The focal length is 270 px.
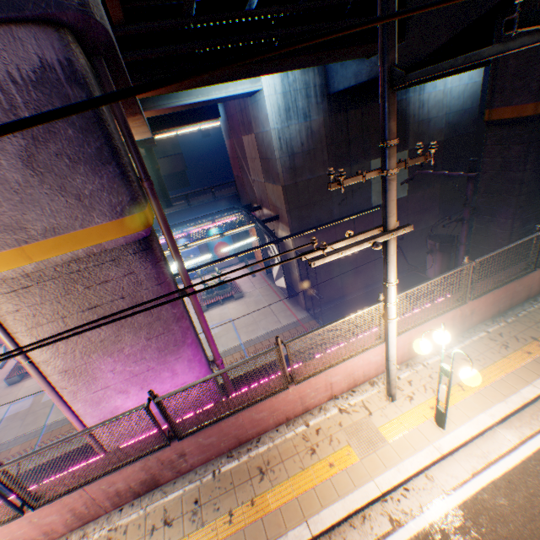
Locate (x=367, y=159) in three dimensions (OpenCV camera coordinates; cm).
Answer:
(614, -699, 1702)

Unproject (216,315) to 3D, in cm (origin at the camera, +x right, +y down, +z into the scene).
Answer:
(-428, 368, 2158)

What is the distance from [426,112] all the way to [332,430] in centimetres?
1972

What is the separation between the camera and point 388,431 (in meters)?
5.61

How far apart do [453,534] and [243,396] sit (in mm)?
4090

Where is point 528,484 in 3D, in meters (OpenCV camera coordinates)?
(4.40, 3.66, 4.60)

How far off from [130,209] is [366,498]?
667 cm

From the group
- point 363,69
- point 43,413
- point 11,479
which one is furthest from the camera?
point 43,413

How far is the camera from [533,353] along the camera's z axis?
6.46 meters

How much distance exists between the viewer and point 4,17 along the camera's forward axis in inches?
140

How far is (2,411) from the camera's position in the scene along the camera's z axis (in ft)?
56.1

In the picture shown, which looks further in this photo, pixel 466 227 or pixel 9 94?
pixel 466 227

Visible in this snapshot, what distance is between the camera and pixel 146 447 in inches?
209

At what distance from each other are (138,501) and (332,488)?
152 inches

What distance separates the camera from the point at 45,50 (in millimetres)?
3867

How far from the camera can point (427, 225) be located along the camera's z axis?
68.6 feet

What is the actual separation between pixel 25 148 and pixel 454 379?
372 inches

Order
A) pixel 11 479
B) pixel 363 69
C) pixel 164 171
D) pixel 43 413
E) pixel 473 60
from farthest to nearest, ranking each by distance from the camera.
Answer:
pixel 164 171
pixel 43 413
pixel 363 69
pixel 11 479
pixel 473 60

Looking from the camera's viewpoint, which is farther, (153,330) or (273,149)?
(273,149)

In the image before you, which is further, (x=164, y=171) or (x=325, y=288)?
(x=164, y=171)

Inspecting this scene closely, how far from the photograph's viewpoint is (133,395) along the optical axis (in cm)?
646

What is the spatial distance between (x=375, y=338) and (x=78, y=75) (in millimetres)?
7301

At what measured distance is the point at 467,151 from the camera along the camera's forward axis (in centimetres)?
1959
